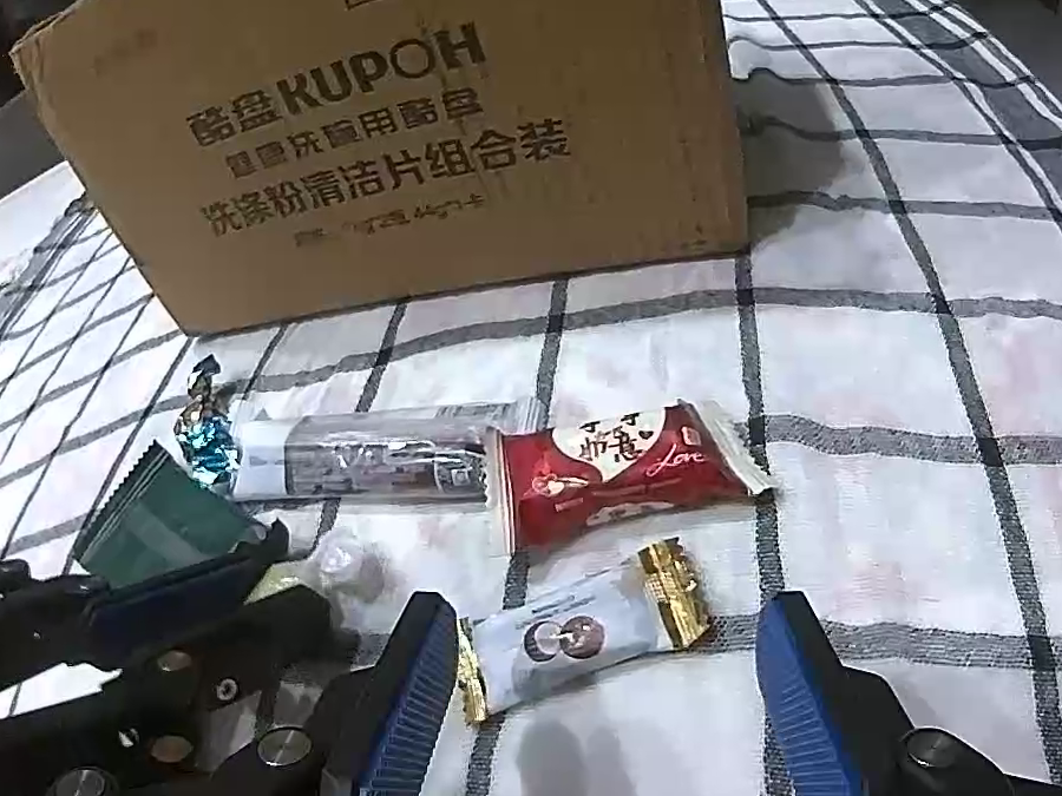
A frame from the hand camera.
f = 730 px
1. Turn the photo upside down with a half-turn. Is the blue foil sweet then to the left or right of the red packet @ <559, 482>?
right
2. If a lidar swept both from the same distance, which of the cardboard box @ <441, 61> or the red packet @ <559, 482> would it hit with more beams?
the cardboard box
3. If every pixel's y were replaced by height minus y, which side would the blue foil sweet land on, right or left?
left
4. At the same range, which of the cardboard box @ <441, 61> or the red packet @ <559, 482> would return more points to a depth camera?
the cardboard box
